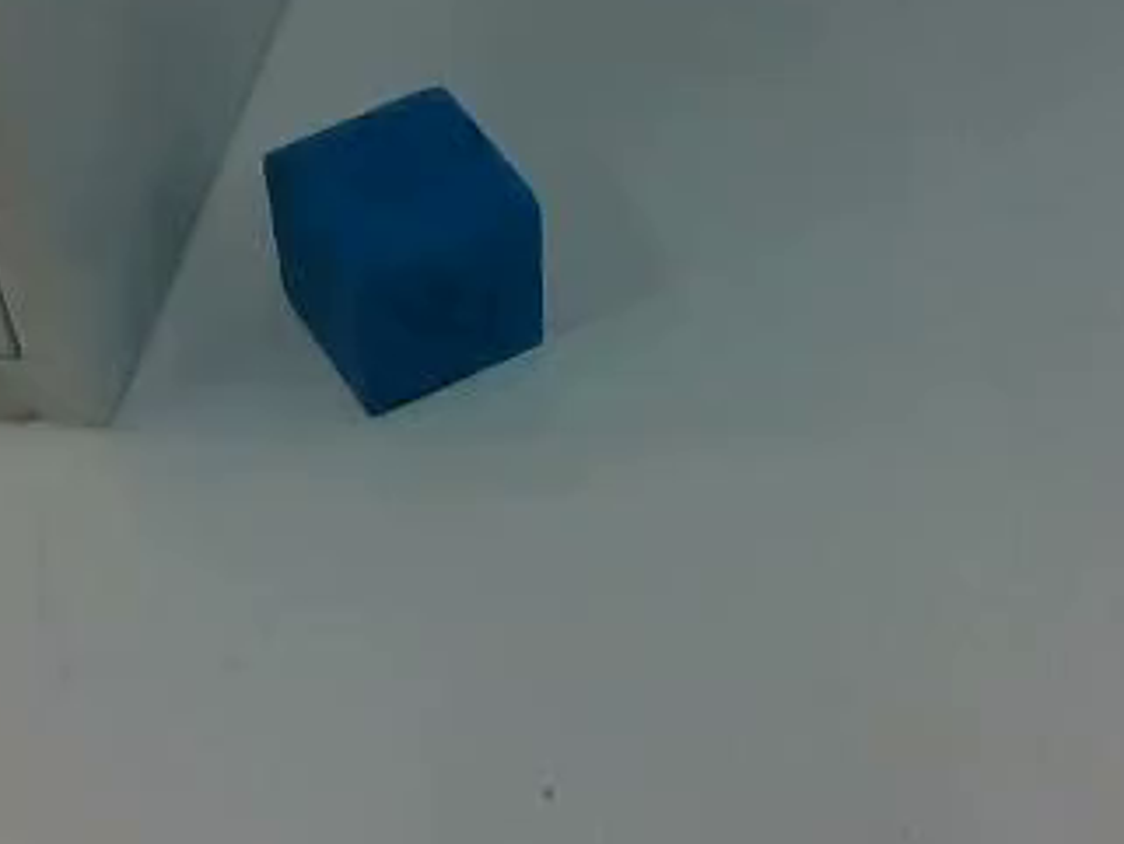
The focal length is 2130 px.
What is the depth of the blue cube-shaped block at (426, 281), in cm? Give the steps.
True size: about 6.7 cm
Endpoints: (357, 119), (467, 377)
Size in pixels = sqrt((467 - 357)^2 + (377 - 119)^2) = 280 px
Depth = focal length * true size / size in pixels = 2130 * 6.7 / 280 = 51.0 cm
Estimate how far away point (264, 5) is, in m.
0.598
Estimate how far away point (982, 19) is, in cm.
59.8
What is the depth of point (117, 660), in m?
0.475
